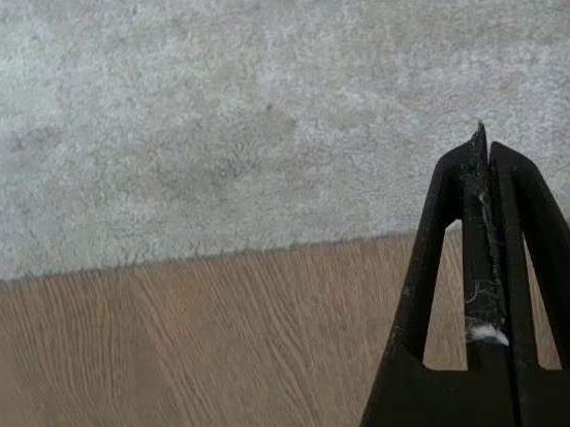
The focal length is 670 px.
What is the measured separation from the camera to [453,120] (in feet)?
1.466

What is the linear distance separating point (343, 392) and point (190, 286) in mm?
159

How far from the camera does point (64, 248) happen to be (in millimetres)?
570

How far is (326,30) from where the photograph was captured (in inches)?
17.42

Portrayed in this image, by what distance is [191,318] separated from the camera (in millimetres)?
582

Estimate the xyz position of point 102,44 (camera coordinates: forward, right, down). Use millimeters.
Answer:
(484, -119, -114)

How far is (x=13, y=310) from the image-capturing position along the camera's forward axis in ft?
2.066

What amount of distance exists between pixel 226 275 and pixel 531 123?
0.878 feet

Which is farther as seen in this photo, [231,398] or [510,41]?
[231,398]

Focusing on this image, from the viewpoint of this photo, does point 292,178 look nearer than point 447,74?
No

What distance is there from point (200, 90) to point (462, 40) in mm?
183

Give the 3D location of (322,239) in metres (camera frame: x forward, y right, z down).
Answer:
(0.512, 0.031, 0.021)

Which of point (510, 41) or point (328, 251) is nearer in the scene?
point (510, 41)

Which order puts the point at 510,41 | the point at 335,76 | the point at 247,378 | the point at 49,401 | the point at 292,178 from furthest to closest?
1. the point at 49,401
2. the point at 247,378
3. the point at 292,178
4. the point at 335,76
5. the point at 510,41

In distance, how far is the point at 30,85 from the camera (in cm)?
51.2

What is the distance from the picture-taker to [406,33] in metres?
0.431

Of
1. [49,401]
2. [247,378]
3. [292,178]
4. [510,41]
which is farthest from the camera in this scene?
[49,401]

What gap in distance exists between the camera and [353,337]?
0.556m

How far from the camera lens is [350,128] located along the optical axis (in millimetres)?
468

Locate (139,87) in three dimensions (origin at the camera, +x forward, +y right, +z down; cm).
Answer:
(49.1, -9.7, -8.8)

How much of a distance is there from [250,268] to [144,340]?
0.416ft

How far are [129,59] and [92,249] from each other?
0.161 meters

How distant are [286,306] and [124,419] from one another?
0.691 ft
